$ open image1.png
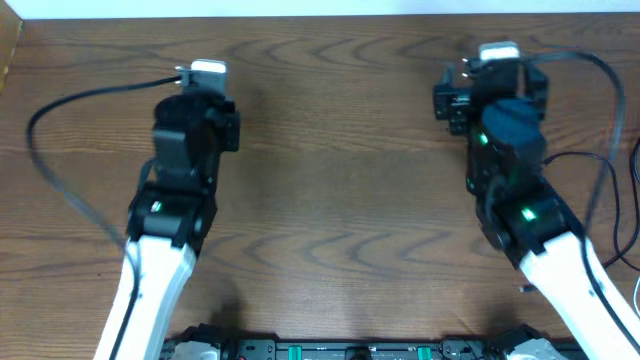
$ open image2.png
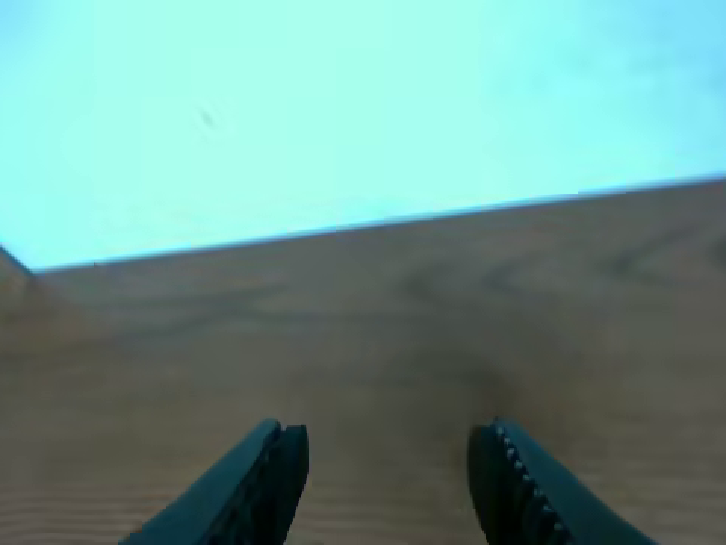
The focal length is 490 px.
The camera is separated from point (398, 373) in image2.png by 438 millimeters.
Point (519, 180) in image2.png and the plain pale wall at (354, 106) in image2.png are 189 millimeters apart.
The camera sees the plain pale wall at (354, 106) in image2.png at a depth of 462 millimeters.
